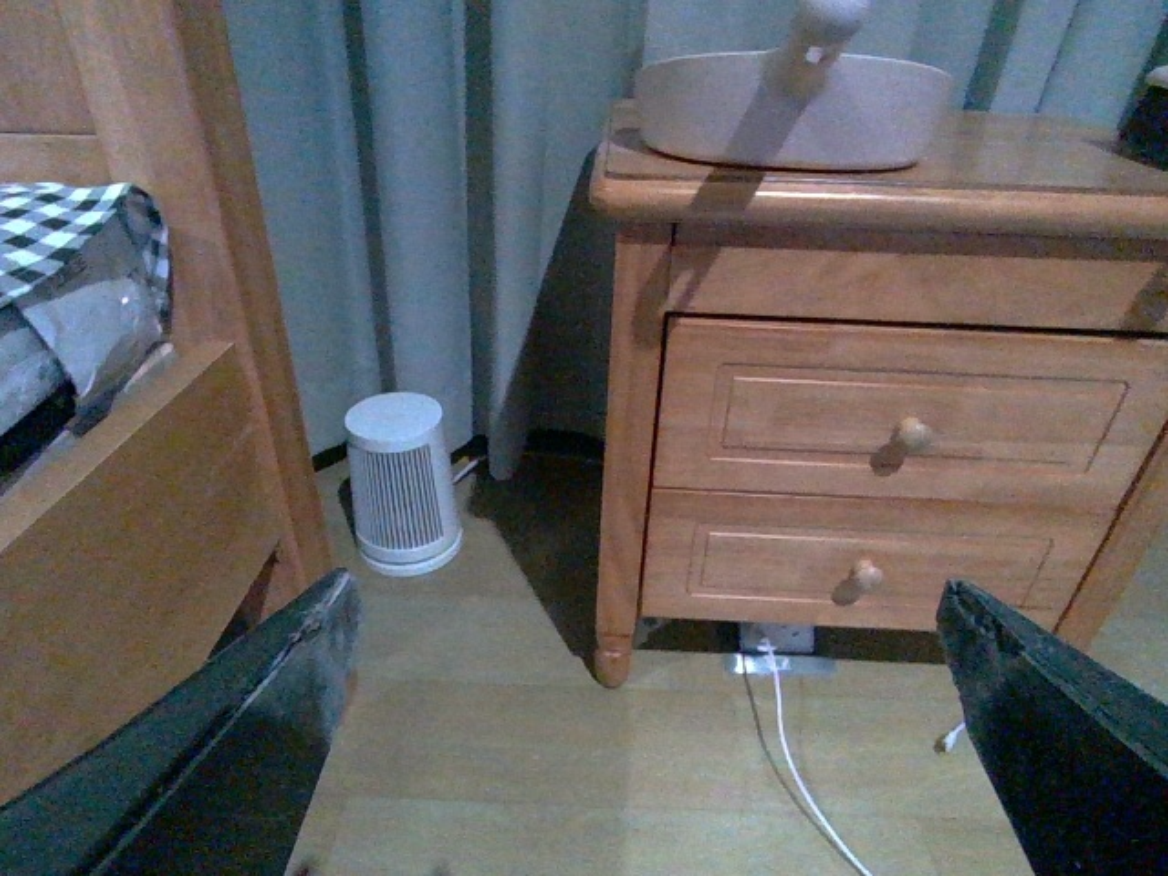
the small white ribbed appliance length estimate	0.219 meters
the small white ribbed appliance - width	0.126 meters
estimated depth of the small white ribbed appliance	0.831 meters
the dustpan camera depth	0.430 meters
